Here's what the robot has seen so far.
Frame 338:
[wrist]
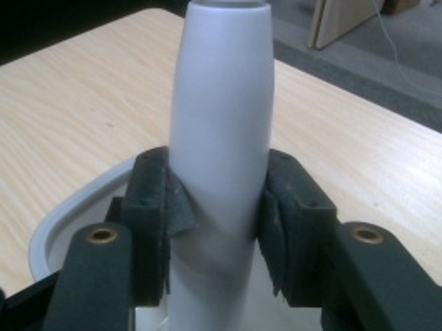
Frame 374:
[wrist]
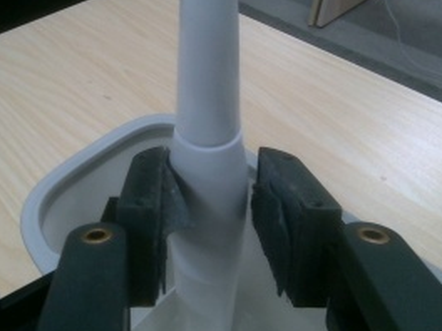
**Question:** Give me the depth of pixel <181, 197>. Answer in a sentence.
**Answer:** By my estimate, pixel <181, 197> is 0.087 meters from the camera.

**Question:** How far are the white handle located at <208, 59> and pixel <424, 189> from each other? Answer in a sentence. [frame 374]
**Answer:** The Euclidean distance from the white handle located at <208, 59> to pixel <424, 189> measures 0.250 meters.

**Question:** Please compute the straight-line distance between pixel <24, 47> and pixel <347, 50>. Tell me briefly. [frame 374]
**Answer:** Between pixel <24, 47> and pixel <347, 50>, the distance is 1.510 meters.

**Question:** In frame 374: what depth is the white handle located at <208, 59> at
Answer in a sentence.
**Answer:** The camera is separated from the white handle located at <208, 59> by 0.073 meters.

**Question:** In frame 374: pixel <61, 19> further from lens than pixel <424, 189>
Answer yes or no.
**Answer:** Yes

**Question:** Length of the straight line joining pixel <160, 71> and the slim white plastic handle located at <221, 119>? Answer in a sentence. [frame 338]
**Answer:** The real-world distance between pixel <160, 71> and the slim white plastic handle located at <221, 119> is approximately 0.336 meters.

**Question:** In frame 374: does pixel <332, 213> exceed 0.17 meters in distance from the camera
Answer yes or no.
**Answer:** No

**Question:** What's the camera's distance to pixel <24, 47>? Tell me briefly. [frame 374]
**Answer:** Looking through the camera, pixel <24, 47> is about 0.363 meters away.

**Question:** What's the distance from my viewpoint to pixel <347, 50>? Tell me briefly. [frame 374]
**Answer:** The photo places pixel <347, 50> at a depth of 1.620 meters.

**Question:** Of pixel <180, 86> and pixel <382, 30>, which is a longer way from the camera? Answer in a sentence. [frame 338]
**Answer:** Of the two, pixel <180, 86> and pixel <382, 30>, the farther is pixel <382, 30>.

